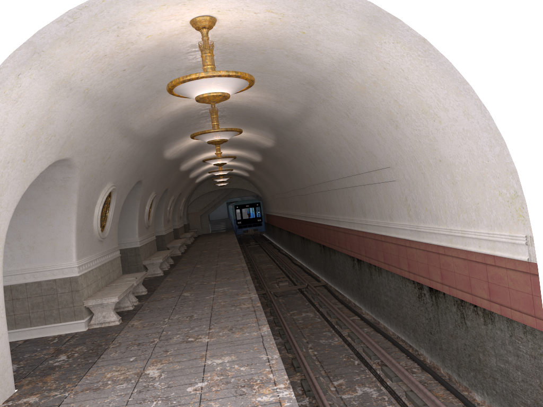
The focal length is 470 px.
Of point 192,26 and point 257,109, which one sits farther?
point 257,109

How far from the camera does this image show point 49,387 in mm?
5572

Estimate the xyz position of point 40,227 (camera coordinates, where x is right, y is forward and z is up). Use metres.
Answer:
(-4.01, 8.15, -0.41)

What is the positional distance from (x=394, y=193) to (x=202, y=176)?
812 inches

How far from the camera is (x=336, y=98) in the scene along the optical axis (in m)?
7.28

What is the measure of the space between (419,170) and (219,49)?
3.23 meters

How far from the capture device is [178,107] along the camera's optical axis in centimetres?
927

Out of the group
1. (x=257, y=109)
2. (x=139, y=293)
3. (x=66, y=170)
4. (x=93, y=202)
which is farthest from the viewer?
(x=139, y=293)

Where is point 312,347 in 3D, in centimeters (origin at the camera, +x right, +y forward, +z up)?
(82, 936, -288)

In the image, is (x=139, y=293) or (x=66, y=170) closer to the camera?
(x=66, y=170)

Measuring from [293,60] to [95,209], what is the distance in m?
5.15

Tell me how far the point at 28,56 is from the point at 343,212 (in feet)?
27.8

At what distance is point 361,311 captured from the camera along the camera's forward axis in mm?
11211

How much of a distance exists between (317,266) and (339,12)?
1268 centimetres

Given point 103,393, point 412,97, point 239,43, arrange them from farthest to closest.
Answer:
1. point 239,43
2. point 412,97
3. point 103,393

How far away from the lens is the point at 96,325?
27.5 ft

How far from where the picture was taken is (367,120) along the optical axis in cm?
716

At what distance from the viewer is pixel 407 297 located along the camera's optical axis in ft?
27.3

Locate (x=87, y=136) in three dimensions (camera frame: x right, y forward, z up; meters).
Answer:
(-2.77, 7.08, 1.00)

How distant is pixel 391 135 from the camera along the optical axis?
682 centimetres

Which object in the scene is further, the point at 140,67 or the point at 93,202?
the point at 93,202

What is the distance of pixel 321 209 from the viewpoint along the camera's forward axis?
14138 millimetres

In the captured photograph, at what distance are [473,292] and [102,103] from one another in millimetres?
5500
